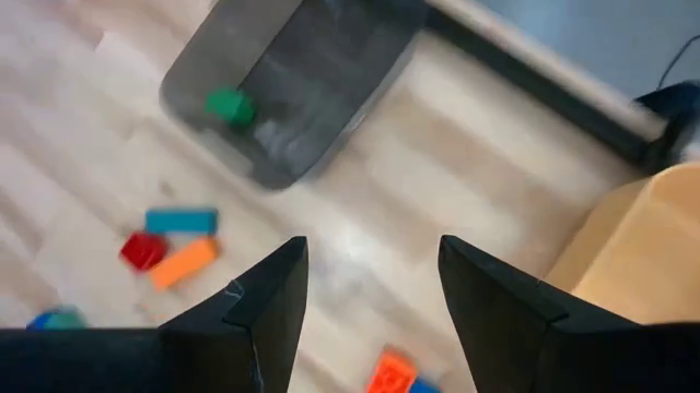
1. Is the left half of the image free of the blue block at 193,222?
No.
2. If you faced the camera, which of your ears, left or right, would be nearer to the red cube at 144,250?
Right.
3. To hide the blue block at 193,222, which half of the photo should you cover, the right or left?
Left.
